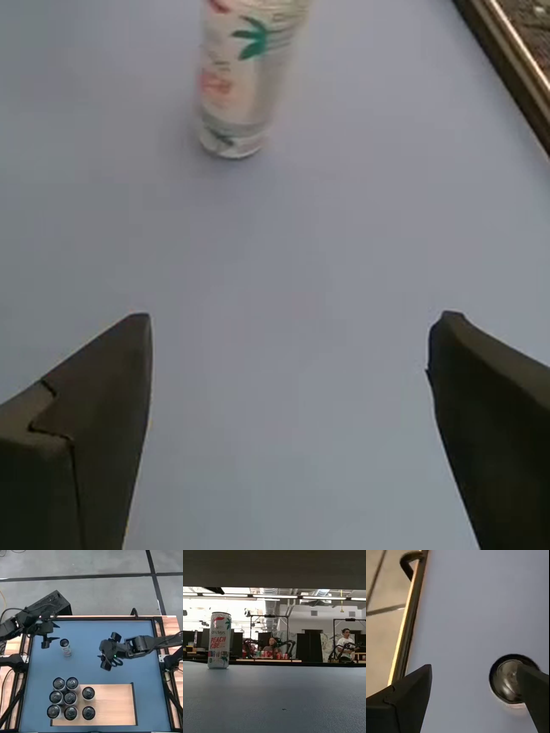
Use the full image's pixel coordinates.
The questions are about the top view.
hand lateral shift for the can near (246, 43) - Left by 0.9 cm.
Wrist-cam up/down from the tool axis toward the can near (246, 43) - Up.
